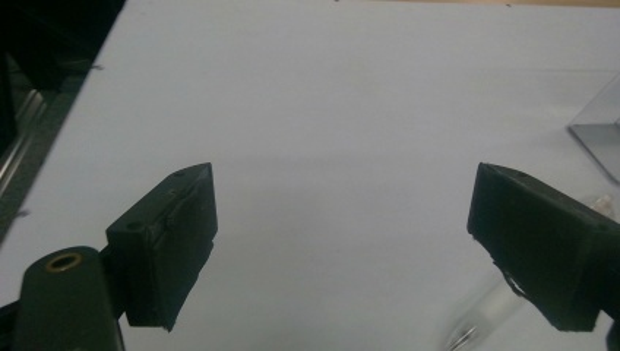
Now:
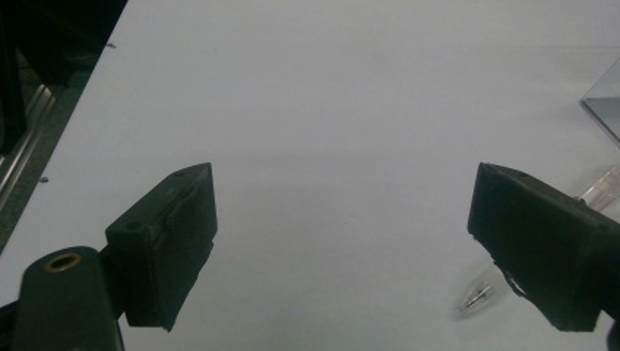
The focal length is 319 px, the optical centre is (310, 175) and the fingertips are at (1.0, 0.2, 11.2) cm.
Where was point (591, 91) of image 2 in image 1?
[578, 117]
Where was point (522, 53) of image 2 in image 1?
[512, 76]
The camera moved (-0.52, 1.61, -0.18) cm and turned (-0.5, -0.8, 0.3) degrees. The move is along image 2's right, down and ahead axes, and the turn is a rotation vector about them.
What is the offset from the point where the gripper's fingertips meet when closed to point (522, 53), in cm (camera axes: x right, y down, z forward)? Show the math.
In image 1: (512, 76)
Lens distortion: small
With the camera's turn undone = (512, 76) rotated by (0.5, 0.8, -0.3) degrees = (518, 71)
Disparity in y = 71 - 53 = 18 px
Pixels from centre = 71 - 175 = -104 px
Depth = (focal length · move down - pixels from centre · move ahead) / disparity = (319 · 1.61 - (-104) · (-0.18)) / 18 = (513.59 - 18.72) / 18 = 494.87 / 18 = 27.5 cm
Right of the camera ≈ 18.6 cm
Down from the camera ≈ -10.7 cm
From the fingertips = (right, down, depth) - fingertips = (18.6, -10.7, 27.5) - (1.0, 0.2, 11.2) = (17.6, -10.9, 16.3) cm
Would the fingertips close on that exact spot? no
